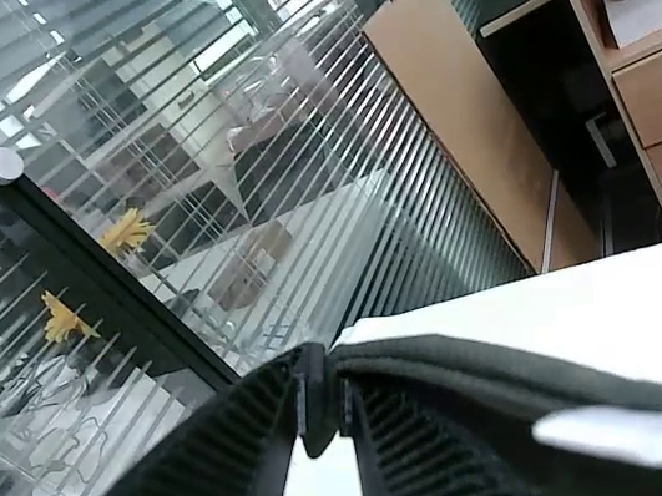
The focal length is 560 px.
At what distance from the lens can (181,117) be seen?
3.113ft

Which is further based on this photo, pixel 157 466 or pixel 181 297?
pixel 181 297

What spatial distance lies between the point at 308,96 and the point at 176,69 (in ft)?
1.15

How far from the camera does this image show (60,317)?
2.218 feet

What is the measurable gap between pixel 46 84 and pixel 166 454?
80.4 cm

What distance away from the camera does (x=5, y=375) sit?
62.2cm

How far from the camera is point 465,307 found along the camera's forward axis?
68.6 cm

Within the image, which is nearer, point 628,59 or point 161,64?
point 161,64

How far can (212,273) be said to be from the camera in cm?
89.4

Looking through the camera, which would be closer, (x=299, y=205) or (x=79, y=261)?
(x=79, y=261)

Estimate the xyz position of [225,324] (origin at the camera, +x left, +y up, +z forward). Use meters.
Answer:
(0.164, -0.119, 0.879)

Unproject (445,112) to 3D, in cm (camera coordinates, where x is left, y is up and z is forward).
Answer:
(-33.0, 38.8, 162.1)

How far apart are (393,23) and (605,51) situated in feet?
1.93

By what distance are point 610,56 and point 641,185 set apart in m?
0.78

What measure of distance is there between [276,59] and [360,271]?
1.570 feet

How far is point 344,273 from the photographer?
3.821ft

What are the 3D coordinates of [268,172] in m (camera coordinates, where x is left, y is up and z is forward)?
(0.118, 0.143, 1.080)

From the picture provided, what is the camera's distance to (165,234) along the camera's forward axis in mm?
849

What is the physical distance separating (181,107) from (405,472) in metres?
0.94

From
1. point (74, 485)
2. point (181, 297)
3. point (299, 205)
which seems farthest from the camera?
point (299, 205)

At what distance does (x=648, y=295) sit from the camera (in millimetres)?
525

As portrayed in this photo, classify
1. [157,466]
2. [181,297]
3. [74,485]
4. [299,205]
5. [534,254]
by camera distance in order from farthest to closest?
[534,254] > [299,205] > [181,297] > [74,485] > [157,466]

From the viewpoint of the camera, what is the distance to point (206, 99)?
1009mm
